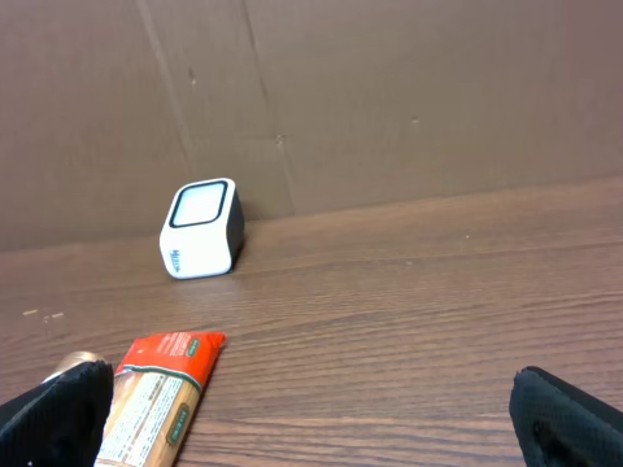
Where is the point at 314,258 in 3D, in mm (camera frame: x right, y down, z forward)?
(4, 32, 532)

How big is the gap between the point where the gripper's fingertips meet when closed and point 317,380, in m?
0.266

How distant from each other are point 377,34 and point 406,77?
0.219ft

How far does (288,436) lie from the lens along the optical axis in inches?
11.97

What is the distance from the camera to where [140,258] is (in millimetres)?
642

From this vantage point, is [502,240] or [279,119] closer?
[502,240]

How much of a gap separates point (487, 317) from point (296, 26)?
16.76 inches

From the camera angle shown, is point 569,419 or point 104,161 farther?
point 104,161

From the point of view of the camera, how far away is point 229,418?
0.329 m

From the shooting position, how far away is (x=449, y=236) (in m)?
0.513

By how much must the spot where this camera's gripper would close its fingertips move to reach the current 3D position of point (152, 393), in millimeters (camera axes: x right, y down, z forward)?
(-123, 89, 229)

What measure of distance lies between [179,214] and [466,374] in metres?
0.399

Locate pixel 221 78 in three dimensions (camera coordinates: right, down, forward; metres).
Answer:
(-0.128, -0.220, 0.595)

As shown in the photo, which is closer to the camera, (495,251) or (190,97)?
(495,251)

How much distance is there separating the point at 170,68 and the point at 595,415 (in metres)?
0.643

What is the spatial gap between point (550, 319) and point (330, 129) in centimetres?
37.7

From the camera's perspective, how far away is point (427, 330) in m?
0.374

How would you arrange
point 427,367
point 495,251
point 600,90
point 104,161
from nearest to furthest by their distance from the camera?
point 427,367
point 495,251
point 600,90
point 104,161

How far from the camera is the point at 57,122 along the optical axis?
67.0 cm

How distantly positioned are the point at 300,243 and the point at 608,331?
0.358m

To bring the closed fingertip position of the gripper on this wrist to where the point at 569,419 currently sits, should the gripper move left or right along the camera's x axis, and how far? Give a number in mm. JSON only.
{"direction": "right", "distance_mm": 46}

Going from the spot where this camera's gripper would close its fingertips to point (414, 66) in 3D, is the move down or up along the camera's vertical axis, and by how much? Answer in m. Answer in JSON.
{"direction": "up", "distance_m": 0.253}

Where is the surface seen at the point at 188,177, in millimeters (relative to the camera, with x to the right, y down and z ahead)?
(-197, -91, 676)

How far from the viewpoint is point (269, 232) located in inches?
24.82

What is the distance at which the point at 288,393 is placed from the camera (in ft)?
1.117

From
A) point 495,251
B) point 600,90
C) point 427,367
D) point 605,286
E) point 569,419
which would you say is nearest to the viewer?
point 569,419

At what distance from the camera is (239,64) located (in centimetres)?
58.2
